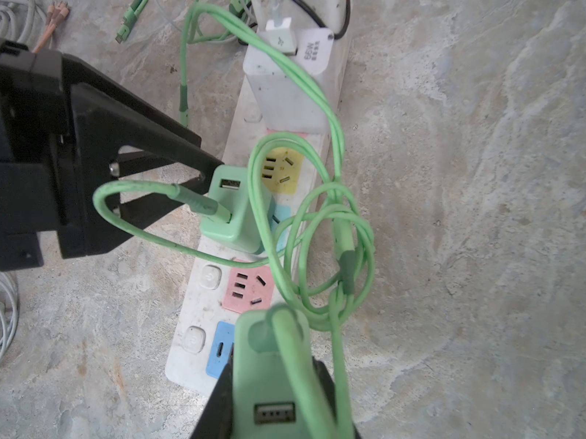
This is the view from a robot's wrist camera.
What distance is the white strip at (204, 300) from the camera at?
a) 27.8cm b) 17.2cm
b)
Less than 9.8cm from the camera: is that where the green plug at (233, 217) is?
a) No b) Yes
a)
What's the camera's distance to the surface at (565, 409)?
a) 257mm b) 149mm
b)
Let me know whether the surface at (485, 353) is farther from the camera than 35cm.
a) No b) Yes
a)
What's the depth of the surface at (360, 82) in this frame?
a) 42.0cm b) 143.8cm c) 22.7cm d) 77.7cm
c)
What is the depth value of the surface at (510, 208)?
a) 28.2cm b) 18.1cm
b)
